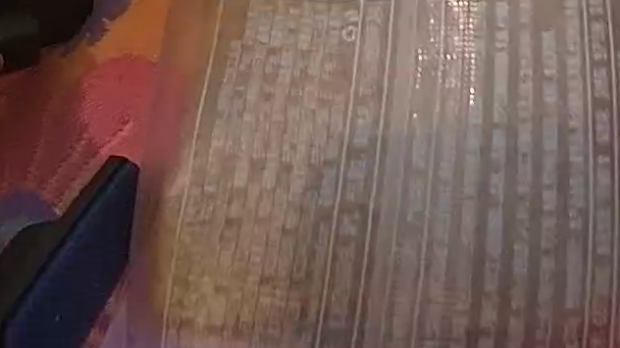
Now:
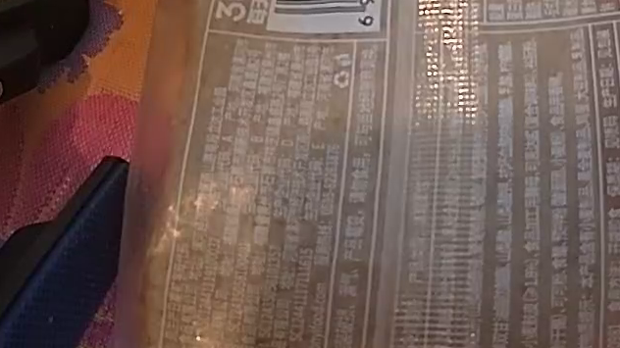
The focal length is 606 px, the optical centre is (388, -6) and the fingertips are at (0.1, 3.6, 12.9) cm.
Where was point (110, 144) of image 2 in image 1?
[128, 107]
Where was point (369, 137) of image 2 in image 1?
[373, 86]
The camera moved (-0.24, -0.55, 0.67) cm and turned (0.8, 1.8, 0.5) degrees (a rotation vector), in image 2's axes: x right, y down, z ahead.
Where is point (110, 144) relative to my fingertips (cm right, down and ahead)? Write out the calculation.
In image 1: (128, 107)
Lens distortion: too large to triangulate
Depth by eye ≈ 11.6 cm
Right of the camera ≈ -5.9 cm
Down from the camera ≈ 3.2 cm
Offset = (right, down, depth) - fingertips = (-5.9, 3.2, 11.6) - (0.1, 3.6, 12.9) = (-6.0, -0.4, -1.3) cm
If I closed now, would that point be between the fingertips? no
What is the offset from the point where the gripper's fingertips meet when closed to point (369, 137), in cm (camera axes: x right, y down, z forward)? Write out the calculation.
In image 1: (373, 86)
Lens distortion: small
With the camera's turn undone = (373, 86) rotated by (-0.8, -1.8, -0.5) degrees = (355, 95)
Parallax in y = 95 - 137 = -42 px
Pixels from centre = 95 - (-6) = 101 px
Depth = (focal length × move down - pixels from centre × move ahead) / parallax = (606 × (-0.55) - 101 × 0.67) / (-42) = (-333.3 - 67.67) / (-42) = -400.97 / (-42) = 9.5 cm
Right of the camera = (x - centre x) × depth / focal length = (369 - 388) × 9.5 / 606 = -0.3 cm
Down from the camera = (y - centre y) × depth / focal length = (137 - (-6)) × 9.5 / 606 = 2.2 cm
Offset = (right, down, depth) - fingertips = (-0.3, 2.2, 9.5) - (0.1, 3.6, 12.9) = (-0.4, -1.4, -3.4) cm
If I closed now, would that point be between the fingertips? no
